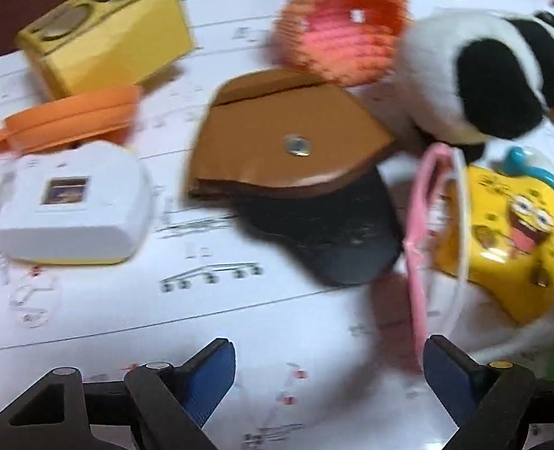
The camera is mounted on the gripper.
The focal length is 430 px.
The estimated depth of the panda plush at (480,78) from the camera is 198 mm.
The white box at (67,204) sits 198 mm from the camera.
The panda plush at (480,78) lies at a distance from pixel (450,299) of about 121 mm.
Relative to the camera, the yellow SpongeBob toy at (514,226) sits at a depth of 204 mm.
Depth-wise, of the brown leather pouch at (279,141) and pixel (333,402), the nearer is pixel (333,402).
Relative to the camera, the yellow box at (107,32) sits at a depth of 227 mm.
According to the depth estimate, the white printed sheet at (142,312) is 213 mm from the camera.
